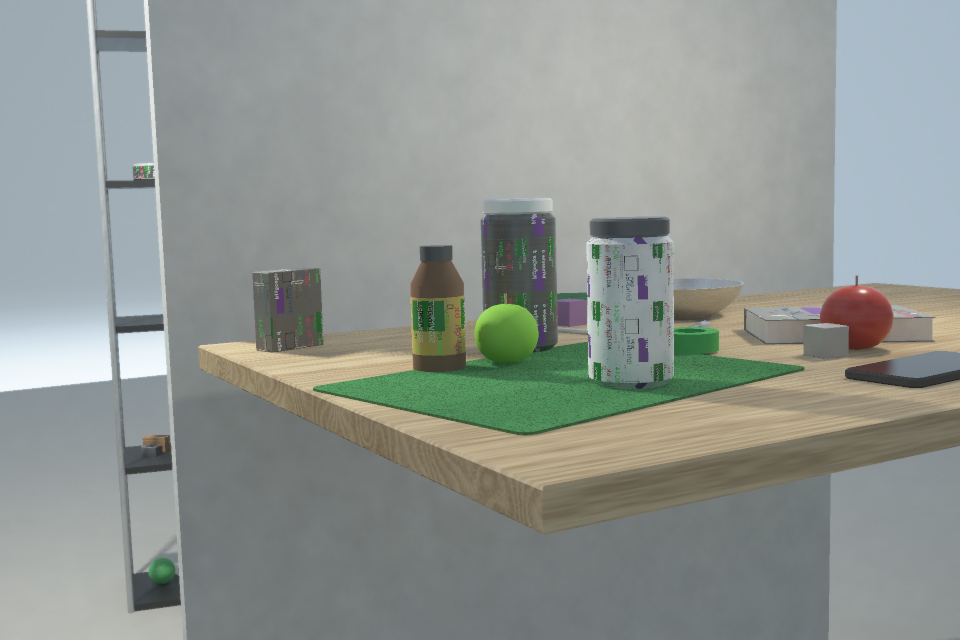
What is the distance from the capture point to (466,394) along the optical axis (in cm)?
85.4

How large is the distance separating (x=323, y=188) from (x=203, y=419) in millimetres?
326

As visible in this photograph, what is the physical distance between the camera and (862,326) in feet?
3.325

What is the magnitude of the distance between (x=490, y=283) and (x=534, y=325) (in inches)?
3.75

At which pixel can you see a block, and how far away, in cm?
(572, 312), 128.0 cm

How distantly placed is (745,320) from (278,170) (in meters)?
0.595

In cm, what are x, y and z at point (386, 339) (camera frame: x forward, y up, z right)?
(121.1, -2.2, -10.6)

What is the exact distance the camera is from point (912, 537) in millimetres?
2547

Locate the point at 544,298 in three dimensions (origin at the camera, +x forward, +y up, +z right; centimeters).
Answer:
(106.3, 2.1, 6.4)

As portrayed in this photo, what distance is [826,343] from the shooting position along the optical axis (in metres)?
0.995

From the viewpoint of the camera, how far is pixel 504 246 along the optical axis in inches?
41.41

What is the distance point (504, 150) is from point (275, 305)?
49.1 cm

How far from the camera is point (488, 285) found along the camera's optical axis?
3.511 feet

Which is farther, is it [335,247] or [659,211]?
[659,211]

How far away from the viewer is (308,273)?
3.798ft

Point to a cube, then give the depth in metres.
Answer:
(826,340), 0.994 metres

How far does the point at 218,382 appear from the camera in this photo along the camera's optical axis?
1.316 m

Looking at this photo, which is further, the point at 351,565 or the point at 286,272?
the point at 351,565

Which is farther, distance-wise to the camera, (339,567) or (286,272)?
(339,567)
